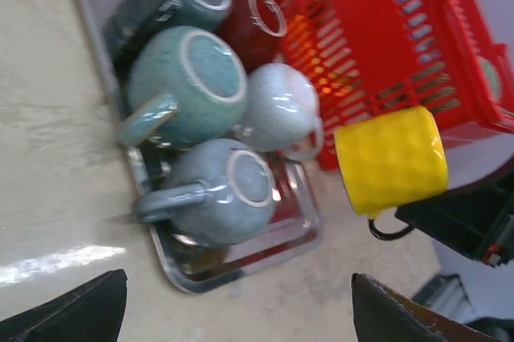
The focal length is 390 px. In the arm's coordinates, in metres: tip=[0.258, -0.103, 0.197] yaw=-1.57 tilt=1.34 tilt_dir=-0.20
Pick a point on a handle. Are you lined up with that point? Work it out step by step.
Handle: pixel (138, 127)
Spot straight below the gripper: (75, 329)
Offset right in the image ~ 0.004 m
Offset up in the image ~ 0.154 m
Image right, in the arm's axes = (cos(yaw), sin(yaw)) = (cos(-1.57), sin(-1.57)) = (0.001, -1.000)
Image up, in the arm's axes = (-sin(yaw), cos(yaw)) = (1.000, 0.001)
Move = offset right * image right + offset up * image up = 0.004 * (0.001, -1.000) + 0.154 * (1.000, 0.001) = (0.154, -0.004) m
Target = tip + move = (0.258, -0.103) + (0.154, -0.004) = (0.412, -0.107) m
Distance to move = sqrt(0.154**2 + (-0.004)**2) = 0.154 m
Lined up (within 0.02 m)? 0.154 >= 0.02, so no
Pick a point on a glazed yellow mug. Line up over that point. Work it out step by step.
Glazed yellow mug: pixel (392, 161)
Spot straight below the gripper: (75, 329)
Offset right in the image ~ 0.186 m
Offset up in the image ~ 0.142 m
Image right, in the arm's axes = (cos(yaw), sin(yaw)) = (cos(-1.57), sin(-1.57)) = (0.001, -1.000)
Image up, in the arm's axes = (-sin(yaw), cos(yaw)) = (1.000, 0.001)
Move = offset right * image right + offset up * image up = 0.186 * (0.001, -1.000) + 0.142 * (1.000, 0.001) = (0.142, -0.186) m
Target = tip + move = (0.258, -0.103) + (0.142, -0.186) = (0.400, -0.289) m
Distance to move = sqrt(0.142**2 + (-0.186)**2) = 0.234 m
Lined up before the move (within 0.02 m)? 0.234 >= 0.02, so no
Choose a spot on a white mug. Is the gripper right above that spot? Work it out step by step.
White mug: pixel (279, 117)
Spot straight below the gripper: (75, 329)
Offset right in the image ~ 0.151 m
Offset up in the image ~ 0.232 m
Image right, in the arm's axes = (cos(yaw), sin(yaw)) = (cos(-1.57), sin(-1.57)) = (0.001, -1.000)
Image up, in the arm's axes = (-sin(yaw), cos(yaw)) = (1.000, 0.001)
Move = offset right * image right + offset up * image up = 0.151 * (0.001, -1.000) + 0.232 * (1.000, 0.001) = (0.232, -0.151) m
Target = tip + move = (0.258, -0.103) + (0.232, -0.151) = (0.490, -0.254) m
Distance to move = sqrt(0.232**2 + (-0.151)**2) = 0.277 m
Lined up (within 0.02 m)? 0.277 >= 0.02, so no
